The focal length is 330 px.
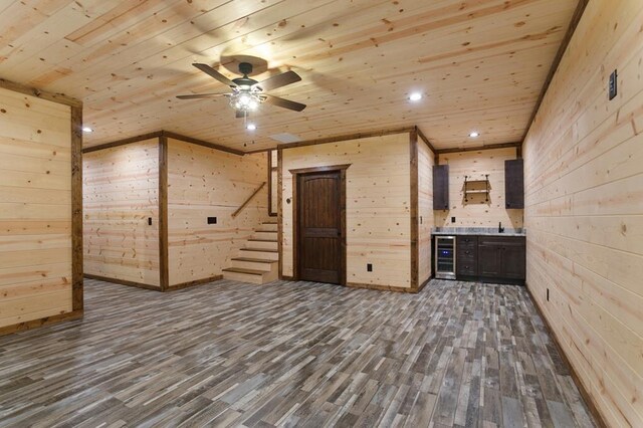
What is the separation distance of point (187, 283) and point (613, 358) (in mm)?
5749

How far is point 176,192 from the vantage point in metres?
5.78

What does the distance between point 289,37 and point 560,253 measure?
10.0 ft

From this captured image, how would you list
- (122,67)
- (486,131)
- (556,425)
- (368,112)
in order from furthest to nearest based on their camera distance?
(486,131), (368,112), (122,67), (556,425)

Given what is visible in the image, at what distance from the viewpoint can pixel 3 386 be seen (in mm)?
2434

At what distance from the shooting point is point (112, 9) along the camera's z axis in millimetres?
2299

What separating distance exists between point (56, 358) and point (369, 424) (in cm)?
281

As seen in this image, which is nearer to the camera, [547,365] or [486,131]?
[547,365]

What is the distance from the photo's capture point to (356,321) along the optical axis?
392 cm

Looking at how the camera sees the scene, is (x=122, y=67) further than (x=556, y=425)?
Yes

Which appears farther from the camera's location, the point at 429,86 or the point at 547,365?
the point at 429,86

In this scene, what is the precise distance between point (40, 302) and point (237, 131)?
11.7 feet

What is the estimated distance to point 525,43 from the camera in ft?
9.00

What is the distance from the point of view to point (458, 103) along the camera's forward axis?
4184 mm

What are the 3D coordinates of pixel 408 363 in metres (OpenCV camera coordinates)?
(0.75, 1.28, 2.79)

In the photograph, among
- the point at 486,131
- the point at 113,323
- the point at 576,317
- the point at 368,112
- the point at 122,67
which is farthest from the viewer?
the point at 486,131

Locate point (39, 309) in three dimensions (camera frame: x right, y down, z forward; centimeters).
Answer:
(-323, 110, 372)

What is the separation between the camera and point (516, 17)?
239 centimetres

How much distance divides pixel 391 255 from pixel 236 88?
11.8 ft

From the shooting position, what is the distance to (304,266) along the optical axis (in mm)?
6285

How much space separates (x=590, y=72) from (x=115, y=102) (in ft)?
16.1

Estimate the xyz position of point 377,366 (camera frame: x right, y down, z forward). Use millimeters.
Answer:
(469, 1281, 2738)

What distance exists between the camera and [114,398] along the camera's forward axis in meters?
2.26
